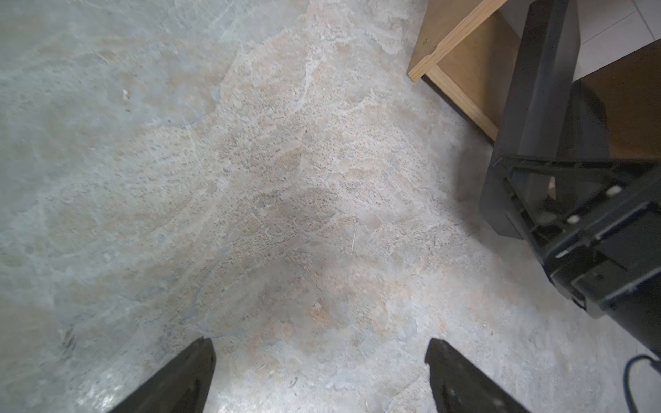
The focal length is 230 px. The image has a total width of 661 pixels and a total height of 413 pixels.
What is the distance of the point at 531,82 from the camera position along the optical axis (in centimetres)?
19.9

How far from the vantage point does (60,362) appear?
0.10m

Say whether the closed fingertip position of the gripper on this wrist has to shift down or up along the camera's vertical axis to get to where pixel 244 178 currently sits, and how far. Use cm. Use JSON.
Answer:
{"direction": "up", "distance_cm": 7.2}

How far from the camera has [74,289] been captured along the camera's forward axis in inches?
4.07

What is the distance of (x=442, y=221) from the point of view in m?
0.21

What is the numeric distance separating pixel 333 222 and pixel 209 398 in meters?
0.11

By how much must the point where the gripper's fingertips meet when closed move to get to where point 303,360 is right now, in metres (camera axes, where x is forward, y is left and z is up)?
(0.045, 0.011, -0.032)

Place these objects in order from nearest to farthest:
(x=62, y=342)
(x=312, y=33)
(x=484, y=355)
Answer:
(x=62, y=342)
(x=312, y=33)
(x=484, y=355)

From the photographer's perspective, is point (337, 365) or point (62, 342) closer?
point (62, 342)

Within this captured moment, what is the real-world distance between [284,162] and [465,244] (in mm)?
179

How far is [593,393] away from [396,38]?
0.44 meters

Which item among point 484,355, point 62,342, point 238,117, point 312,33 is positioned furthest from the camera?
point 484,355

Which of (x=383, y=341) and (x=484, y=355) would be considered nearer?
(x=383, y=341)

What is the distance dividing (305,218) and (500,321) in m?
0.21

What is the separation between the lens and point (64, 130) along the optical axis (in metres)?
0.11

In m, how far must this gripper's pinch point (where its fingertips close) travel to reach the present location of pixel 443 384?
0.05

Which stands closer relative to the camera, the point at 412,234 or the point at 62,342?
the point at 62,342

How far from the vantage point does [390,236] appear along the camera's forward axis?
181 mm

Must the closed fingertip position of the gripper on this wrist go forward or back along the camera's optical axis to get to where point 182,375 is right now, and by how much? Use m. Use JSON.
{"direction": "back", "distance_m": 0.024}

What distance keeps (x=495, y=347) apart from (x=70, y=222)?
31.2 centimetres

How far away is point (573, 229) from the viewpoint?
13.9 cm

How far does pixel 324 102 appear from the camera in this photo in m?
0.17

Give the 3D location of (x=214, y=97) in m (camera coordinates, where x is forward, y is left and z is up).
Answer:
(0.140, 0.065, 0.067)

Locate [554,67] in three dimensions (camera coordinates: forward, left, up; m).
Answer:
(0.201, -0.203, 0.121)

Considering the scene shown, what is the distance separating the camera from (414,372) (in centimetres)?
17.1

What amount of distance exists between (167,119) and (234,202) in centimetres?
5.5

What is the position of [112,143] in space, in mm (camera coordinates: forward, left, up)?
(117, 106, 34)
